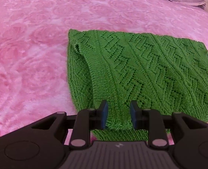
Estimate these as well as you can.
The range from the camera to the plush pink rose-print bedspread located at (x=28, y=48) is 307 millimetres.
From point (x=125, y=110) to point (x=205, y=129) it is 138 millimetres.
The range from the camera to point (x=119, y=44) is 300 millimetres.
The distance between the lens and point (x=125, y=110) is 195 millimetres.
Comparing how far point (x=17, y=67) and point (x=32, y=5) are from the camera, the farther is point (x=32, y=5).
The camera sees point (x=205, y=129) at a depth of 60 millimetres.
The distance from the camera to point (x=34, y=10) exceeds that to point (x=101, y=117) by 363 millimetres.
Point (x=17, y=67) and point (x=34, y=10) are 349 millimetres apart.
